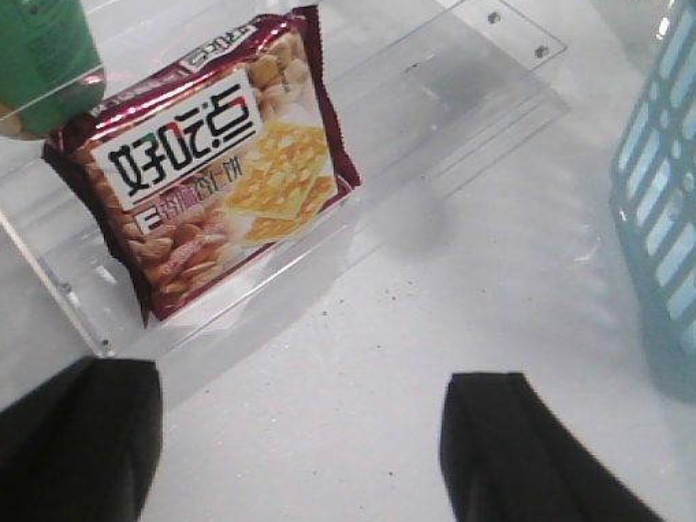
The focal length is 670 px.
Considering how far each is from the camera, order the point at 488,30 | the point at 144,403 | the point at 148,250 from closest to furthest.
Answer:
the point at 144,403 → the point at 148,250 → the point at 488,30

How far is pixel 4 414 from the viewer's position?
0.09 m

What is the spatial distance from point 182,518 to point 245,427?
53 mm

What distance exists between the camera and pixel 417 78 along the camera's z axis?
0.48 m

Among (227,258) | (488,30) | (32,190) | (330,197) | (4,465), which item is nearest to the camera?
(4,465)

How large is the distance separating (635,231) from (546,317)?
0.230 feet

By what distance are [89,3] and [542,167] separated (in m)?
0.36

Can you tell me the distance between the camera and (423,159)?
0.44 metres

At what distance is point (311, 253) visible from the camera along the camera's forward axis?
403 millimetres

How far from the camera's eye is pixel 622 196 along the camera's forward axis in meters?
0.40

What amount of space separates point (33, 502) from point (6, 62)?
0.812ft

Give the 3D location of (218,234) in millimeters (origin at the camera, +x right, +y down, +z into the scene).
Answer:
(-68, -14, 348)

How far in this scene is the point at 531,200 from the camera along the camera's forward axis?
42.7cm

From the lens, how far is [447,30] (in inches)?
19.86

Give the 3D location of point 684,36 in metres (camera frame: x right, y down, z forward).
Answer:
(0.150, -0.101, 0.311)

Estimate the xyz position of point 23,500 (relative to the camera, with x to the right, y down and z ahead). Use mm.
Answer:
(-39, 29, 79)

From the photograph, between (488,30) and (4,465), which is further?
(488,30)

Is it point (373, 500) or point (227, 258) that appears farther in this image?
point (227, 258)

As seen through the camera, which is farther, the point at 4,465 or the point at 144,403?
the point at 144,403

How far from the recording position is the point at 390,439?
34.8 centimetres

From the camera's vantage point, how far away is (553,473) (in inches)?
3.48

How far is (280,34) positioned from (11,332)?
22.5 centimetres
